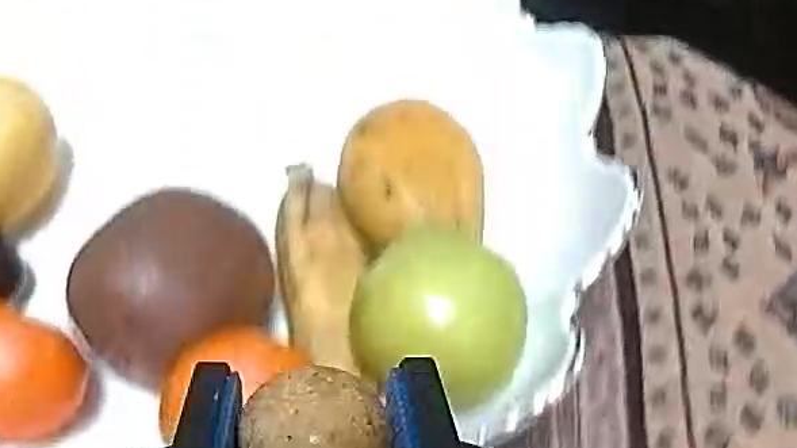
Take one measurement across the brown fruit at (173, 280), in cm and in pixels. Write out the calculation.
Real size ≈ 6.0 cm
Edges: (78, 332), (261, 233)
Size in the image = √((261 − 78)² + (332 − 233)²) = 208 px
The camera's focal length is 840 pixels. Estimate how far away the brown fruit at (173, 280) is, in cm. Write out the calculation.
Distance from the camera = focal length × real size ÷ size in the image = 840 × 6.0 ÷ 208 = 24.2 cm
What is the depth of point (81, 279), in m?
0.233
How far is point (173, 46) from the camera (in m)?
0.340
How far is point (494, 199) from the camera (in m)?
0.274
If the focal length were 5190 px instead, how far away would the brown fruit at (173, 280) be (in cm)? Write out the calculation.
Distance from the camera = focal length × real size ÷ size in the image = 5190 × 6.0 ÷ 208 = 149.7 cm
